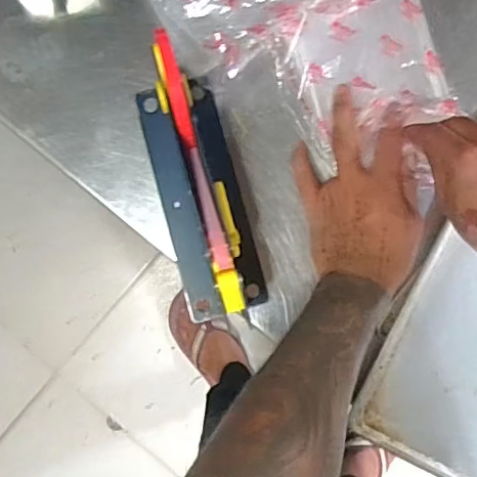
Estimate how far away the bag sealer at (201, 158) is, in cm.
45.3
